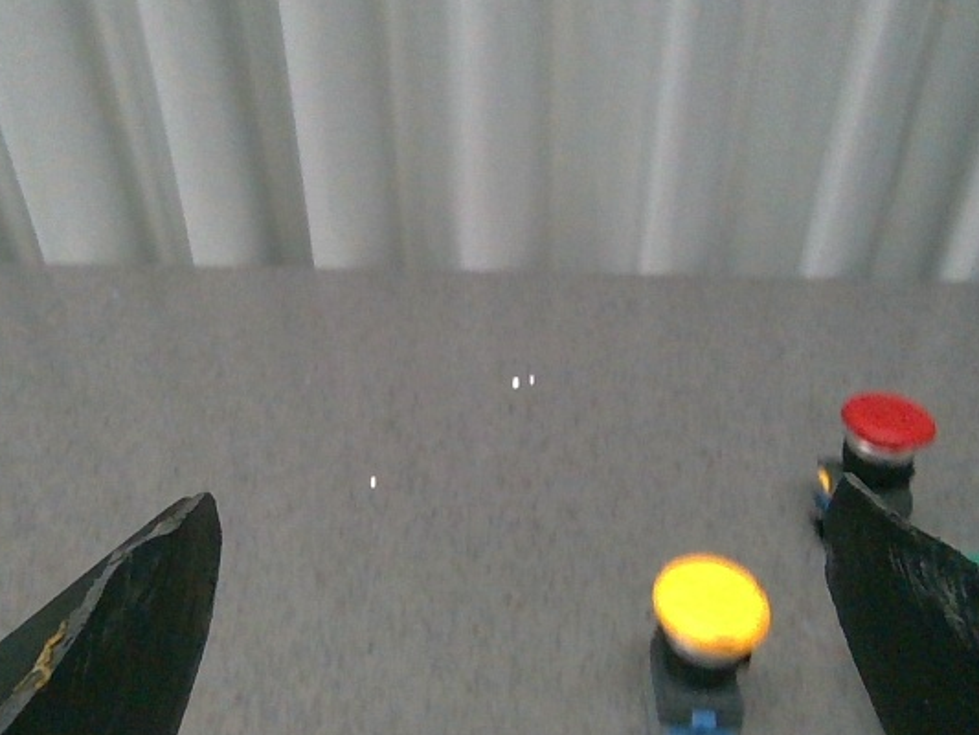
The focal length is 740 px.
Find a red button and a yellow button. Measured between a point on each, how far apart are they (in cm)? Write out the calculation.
Red button: at (886, 440), depth ≈ 31.8 cm
Yellow button: at (708, 642), depth ≈ 24.0 cm
Gap across the image ≈ 12.1 cm
Depth gap = 31.8 - 24.0 = 7.8 cm
Straight-line distance = √(gap across the image² + depth gap²) = √(12.1² + 7.8²) = 14.4 cm
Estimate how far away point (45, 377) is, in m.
0.559
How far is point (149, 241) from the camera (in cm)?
74.4
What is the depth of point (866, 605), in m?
0.089
